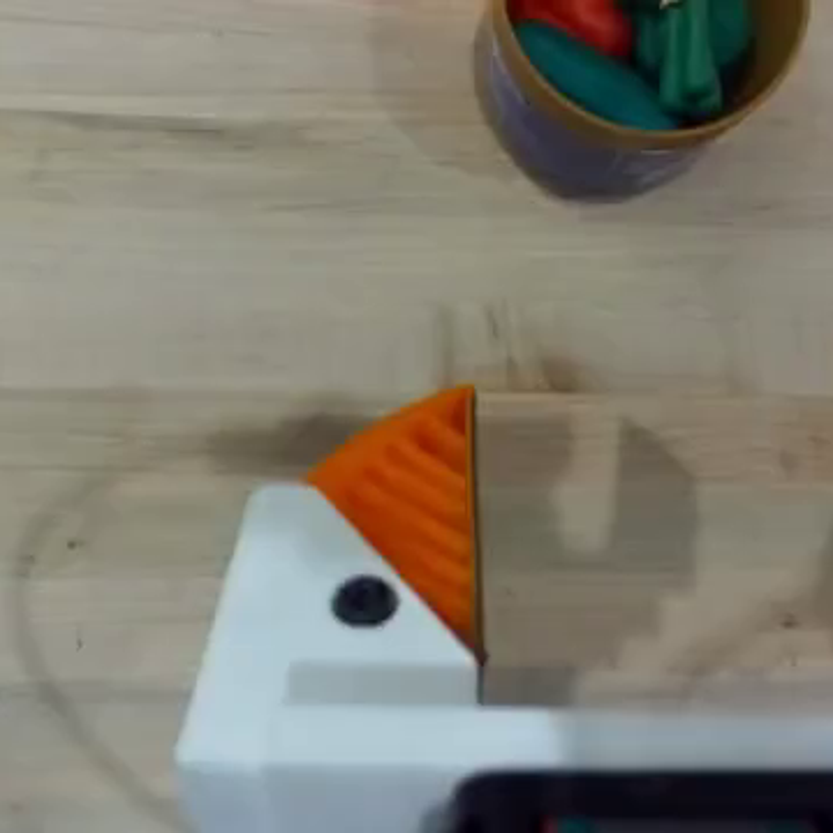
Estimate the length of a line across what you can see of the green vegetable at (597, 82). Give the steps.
Actual span: about 7.9 cm
Edge pixels: (519, 42), (677, 124)
Span in pixels = sqrt((677 - 519)^2 + (124 - 42)^2) = 178 px
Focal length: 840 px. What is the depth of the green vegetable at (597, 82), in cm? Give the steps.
Distance from the camera = focal length * actual span / span in pixels = 840 * 7.9 / 178 = 37.3 cm
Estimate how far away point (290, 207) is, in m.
0.427
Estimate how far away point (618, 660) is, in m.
0.435
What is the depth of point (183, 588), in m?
0.412
